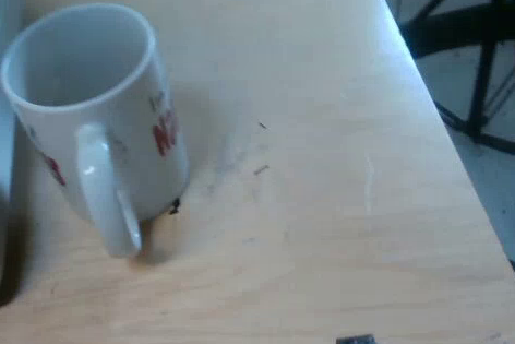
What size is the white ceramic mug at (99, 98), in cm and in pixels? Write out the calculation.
Real span ≈ 12.4 cm
Endpoints: (52, 13), (162, 212)
Apparent span = √((162 - 52)² + (212 - 13)²) = 227 px
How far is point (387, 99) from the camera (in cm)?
40.8
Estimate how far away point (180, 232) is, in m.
0.38
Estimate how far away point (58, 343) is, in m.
0.36
